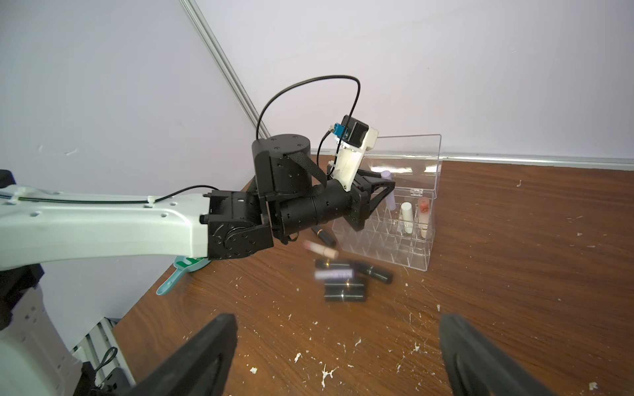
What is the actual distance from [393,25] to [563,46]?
0.914 ft

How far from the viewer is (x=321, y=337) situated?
390 mm

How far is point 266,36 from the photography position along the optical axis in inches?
24.06

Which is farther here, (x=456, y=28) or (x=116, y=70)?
(x=116, y=70)

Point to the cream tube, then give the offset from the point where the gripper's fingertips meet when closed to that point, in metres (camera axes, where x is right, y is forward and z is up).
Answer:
(407, 214), offset (0.148, 0.318, 0.023)

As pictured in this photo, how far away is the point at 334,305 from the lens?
422 mm

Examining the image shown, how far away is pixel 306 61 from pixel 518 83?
0.471m

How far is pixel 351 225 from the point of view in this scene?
0.357 metres

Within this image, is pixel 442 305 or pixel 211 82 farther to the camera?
pixel 211 82

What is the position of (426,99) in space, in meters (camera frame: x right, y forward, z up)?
(0.226, 0.510, 0.212)

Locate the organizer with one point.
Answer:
[417,255]

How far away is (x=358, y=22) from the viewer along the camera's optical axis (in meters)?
0.474

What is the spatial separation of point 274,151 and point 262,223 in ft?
0.297

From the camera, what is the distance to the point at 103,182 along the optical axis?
0.572 metres

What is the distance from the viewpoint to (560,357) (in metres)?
0.277

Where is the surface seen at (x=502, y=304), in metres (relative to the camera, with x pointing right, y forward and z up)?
(0.263, 0.334, -0.148)

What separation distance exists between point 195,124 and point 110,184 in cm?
27.7

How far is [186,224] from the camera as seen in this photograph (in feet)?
0.808

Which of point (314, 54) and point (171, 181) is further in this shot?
point (171, 181)

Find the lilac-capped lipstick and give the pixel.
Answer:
(391, 201)
